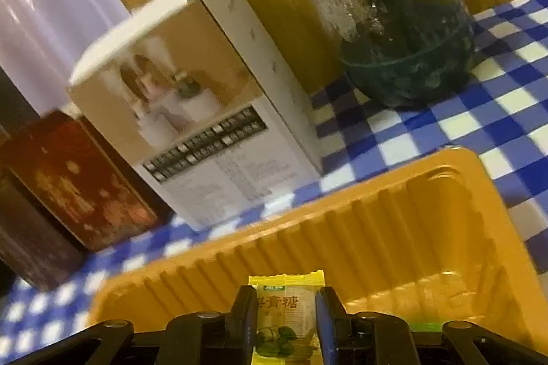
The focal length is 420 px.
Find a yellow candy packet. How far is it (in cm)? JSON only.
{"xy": [285, 323], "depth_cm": 12.9}
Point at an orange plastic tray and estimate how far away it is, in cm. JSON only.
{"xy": [422, 242], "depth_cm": 23.0}
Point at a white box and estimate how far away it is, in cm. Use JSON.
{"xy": [189, 87], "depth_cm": 29.4}
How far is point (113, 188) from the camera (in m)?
0.392
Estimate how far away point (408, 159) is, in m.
0.317
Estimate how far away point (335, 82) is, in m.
0.456
